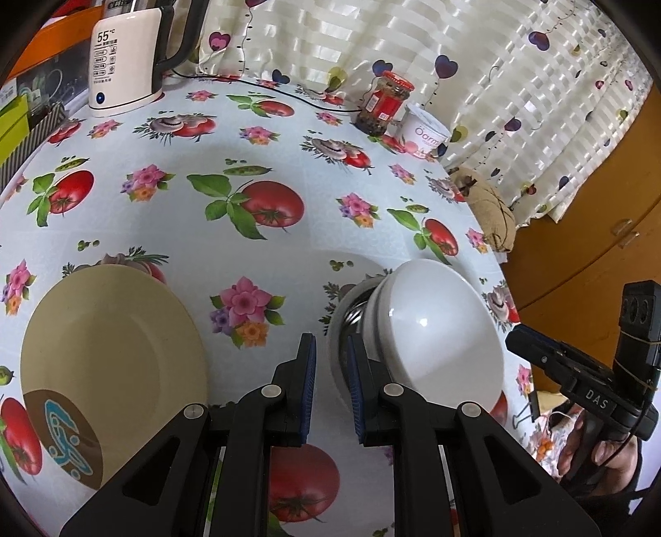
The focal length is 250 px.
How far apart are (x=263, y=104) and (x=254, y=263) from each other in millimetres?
335

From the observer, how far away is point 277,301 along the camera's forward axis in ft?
0.656

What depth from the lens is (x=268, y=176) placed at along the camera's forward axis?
266mm

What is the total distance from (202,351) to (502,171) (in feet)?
3.412

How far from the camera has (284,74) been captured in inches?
16.29

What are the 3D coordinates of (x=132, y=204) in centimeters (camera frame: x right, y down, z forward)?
(-18.8, -7.0, 18.3)

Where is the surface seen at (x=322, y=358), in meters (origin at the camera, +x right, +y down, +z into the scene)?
(-0.005, 0.063, 0.191)

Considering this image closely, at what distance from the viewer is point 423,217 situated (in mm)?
351

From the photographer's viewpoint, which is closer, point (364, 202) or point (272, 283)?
point (272, 283)

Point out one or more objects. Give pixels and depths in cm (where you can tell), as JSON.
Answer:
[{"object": "yogurt tub", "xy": [425, 132], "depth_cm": 41.6}, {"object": "metal bowl", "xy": [351, 322]}, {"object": "white kettle", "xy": [123, 62]}, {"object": "red-lidded jar", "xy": [381, 103], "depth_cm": 37.8}, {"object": "beige plate", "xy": [111, 351]}]

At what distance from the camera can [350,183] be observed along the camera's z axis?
32.0 centimetres

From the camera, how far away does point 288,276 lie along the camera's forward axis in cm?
21.5

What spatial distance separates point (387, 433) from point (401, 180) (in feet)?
1.295

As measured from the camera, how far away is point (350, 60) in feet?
1.280

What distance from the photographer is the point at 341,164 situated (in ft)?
1.102

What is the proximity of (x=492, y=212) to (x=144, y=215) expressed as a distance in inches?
30.19

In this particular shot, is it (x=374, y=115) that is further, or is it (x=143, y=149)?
(x=374, y=115)
